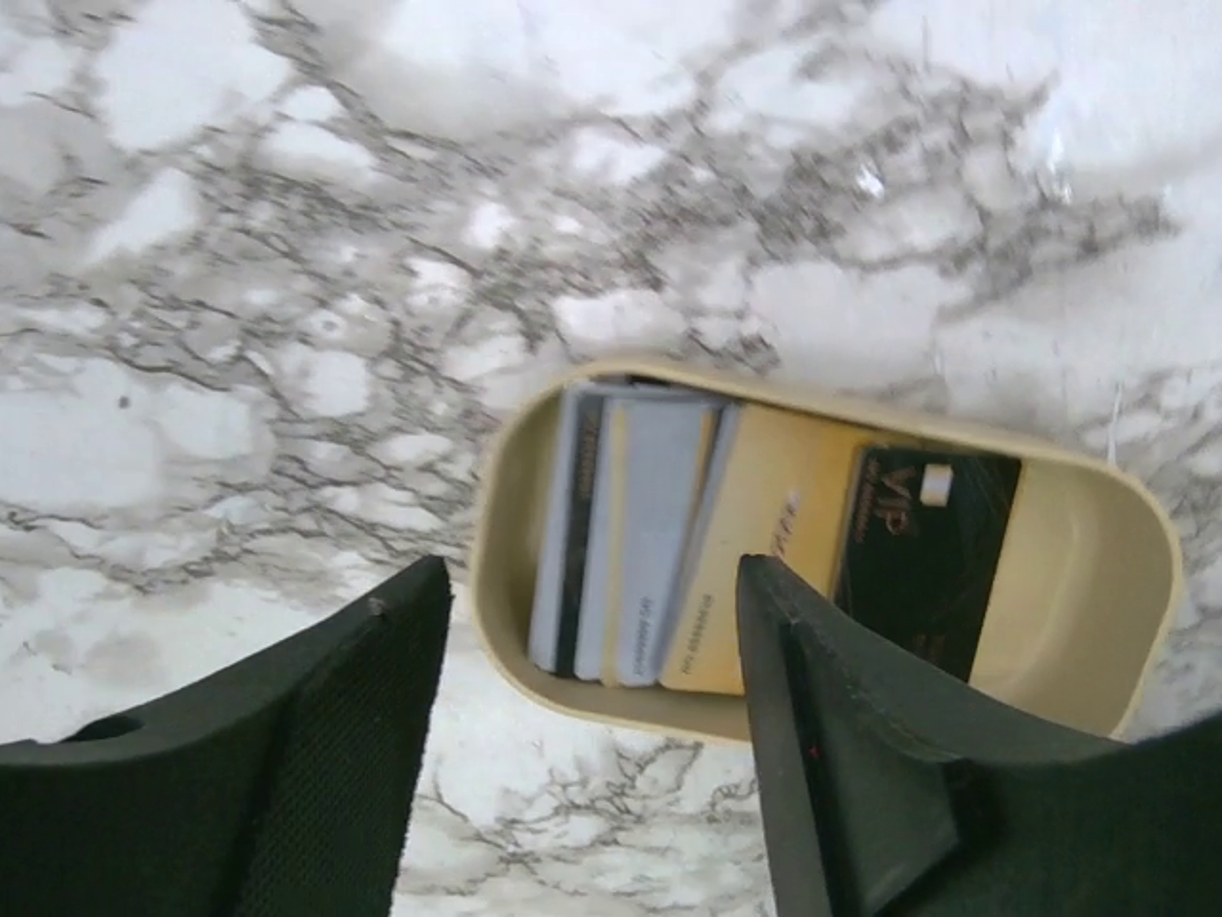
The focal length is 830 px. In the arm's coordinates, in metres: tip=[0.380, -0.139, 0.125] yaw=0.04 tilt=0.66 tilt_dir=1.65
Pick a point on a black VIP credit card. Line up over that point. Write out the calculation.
Black VIP credit card: at (930, 497)
Spot straight below the gripper: (612, 473)
Offset right in the image ≈ 0.093 m
Offset up in the image ≈ -0.010 m
Image right, in the arm's axes = (cos(yaw), sin(yaw)) = (cos(0.04), sin(0.04)) = (0.999, 0.040)
Image up, in the arm's axes = (-sin(yaw), cos(yaw)) = (-0.040, 0.999)
Move = offset right × image right + offset up × image up = 0.093 × (0.999, 0.040) + (-0.010) × (-0.040, 0.999) = (0.093, -0.006) m
New position = tip + move = (0.380, -0.139) + (0.093, -0.006) = (0.473, -0.145) m
Length of the move = √(0.093² + (-0.006)²) = 0.093 m
Lined up before the move (within 0.02 m)? 0.093 ≥ 0.02, so no
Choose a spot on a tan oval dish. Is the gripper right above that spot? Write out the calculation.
Tan oval dish: at (1087, 574)
Spot straight below the gripper: (612, 473)
Offset right in the image ≈ 0.149 m
Offset up in the image ≈ -0.038 m
Image right, in the arm's axes = (cos(yaw), sin(yaw)) = (cos(0.04), sin(0.04)) = (0.999, 0.040)
Image up, in the arm's axes = (-sin(yaw), cos(yaw)) = (-0.040, 0.999)
Move = offset right × image right + offset up × image up = 0.149 × (0.999, 0.040) + (-0.038) × (-0.040, 0.999) = (0.150, -0.032) m
New position = tip + move = (0.380, -0.139) + (0.150, -0.032) = (0.530, -0.171) m
Length of the move = √(0.150² + (-0.032)²) = 0.153 m
Lined up (within 0.02 m)? 0.153 ≥ 0.02, so no
